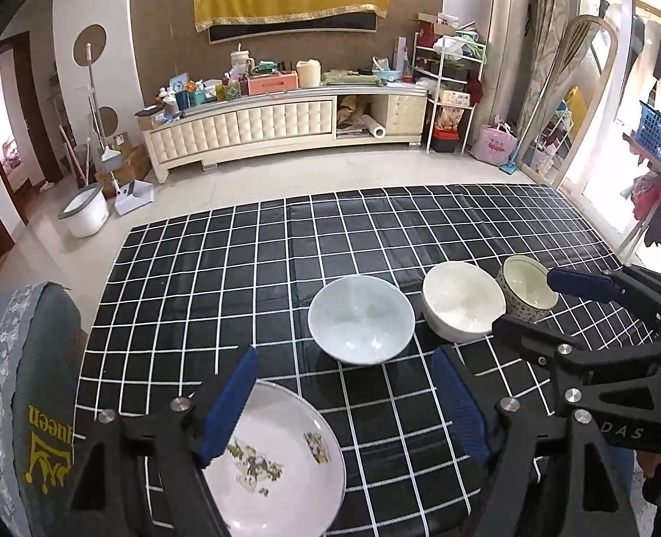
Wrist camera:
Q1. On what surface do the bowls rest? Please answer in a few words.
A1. A black cloth with white grid lines

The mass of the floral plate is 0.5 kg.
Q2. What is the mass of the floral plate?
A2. The mass of the floral plate is 0.5 kg.

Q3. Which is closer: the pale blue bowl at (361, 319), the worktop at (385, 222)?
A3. pale blue bowl

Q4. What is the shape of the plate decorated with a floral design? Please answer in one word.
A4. Round

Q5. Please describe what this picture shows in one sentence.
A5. Several bowls and a floral plate are set out on a grid-patterned covering in a home interior, with black and blue grippers in the foreground and a long, cluttered cream cabinet against the far wall.

